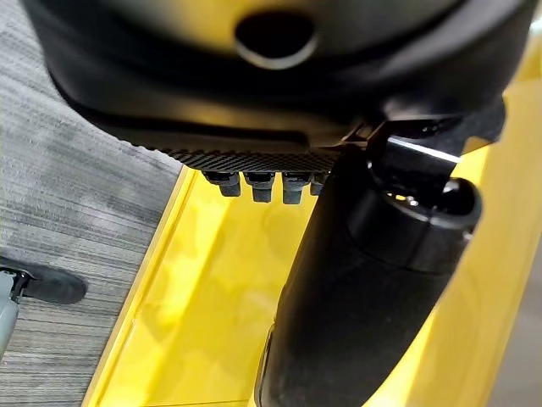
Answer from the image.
(1) how far past the surface at <333, 161> is the surface at <96, 195>, depth-wise
(in cm) Return JSON.
Solution: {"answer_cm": 46.5}
(2) Is the separation between the surface at <34, 196> and the camera under 29 centimetres? Return JSON.
Solution: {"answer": false}
(3) Check whether the surface at <333, 146> lies at a greater depth than the surface at <29, 279>. Return JSON.
Solution: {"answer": false}
(4) What distance is there between the surface at <333, 161> and the surface at <29, 279>, in cm? Return JSON.
Solution: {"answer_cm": 66.8}
(5) Tell me the distance from the viewpoint to the surface at <323, 353>. (in cm) Return JSON.
Solution: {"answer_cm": 8.1}
(6) What depth would a depth sensor at the camera report for the surface at <14, 216>, in cm? Return JSON.
Solution: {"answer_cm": 47.5}
(7) In three-dimensional space, how far apart are the surface at <34, 196> and the surface at <333, 146>, in cm? Return JSON.
Solution: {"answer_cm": 65.1}
